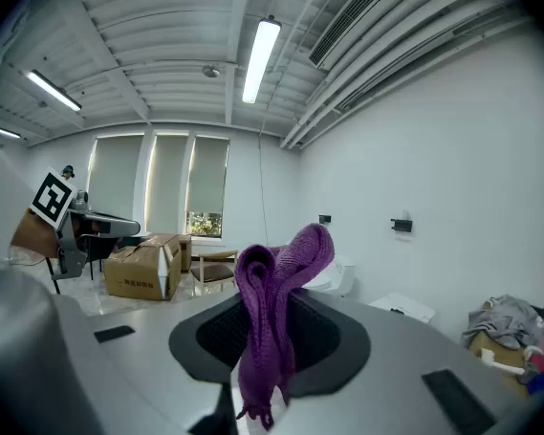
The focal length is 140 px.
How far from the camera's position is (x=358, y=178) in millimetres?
1521

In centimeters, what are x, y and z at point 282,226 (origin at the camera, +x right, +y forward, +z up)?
(22.0, 300.1, -18.0)

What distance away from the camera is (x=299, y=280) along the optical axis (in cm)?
9.4

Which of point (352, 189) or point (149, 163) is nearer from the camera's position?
point (352, 189)

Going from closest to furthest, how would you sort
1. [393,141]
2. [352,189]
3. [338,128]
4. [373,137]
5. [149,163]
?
1. [393,141]
2. [373,137]
3. [352,189]
4. [338,128]
5. [149,163]

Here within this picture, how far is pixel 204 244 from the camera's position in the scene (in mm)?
2639

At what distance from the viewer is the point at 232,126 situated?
8.211 ft

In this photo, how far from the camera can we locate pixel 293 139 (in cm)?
268.3

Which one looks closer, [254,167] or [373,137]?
[373,137]

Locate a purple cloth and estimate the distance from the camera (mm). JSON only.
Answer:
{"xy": [273, 293], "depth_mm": 91}

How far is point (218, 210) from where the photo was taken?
8.964ft

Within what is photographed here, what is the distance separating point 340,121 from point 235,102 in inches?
68.59

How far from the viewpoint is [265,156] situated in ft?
9.403

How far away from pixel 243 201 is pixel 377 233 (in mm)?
2290

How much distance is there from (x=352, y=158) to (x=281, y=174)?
1.583 metres

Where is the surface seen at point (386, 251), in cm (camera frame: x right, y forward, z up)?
(108.0, 112.3, -32.2)

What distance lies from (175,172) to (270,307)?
320.7cm

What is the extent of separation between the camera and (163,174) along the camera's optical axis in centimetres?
243.9
